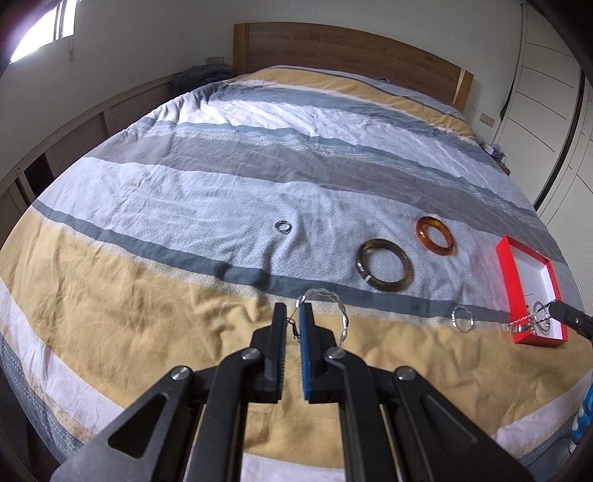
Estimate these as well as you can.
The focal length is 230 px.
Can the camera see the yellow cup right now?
nope

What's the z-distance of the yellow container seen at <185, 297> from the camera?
no yellow container visible

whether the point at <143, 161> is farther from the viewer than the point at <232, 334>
yep

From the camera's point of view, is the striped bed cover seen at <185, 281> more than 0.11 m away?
yep

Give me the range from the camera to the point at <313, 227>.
about 0.300 m

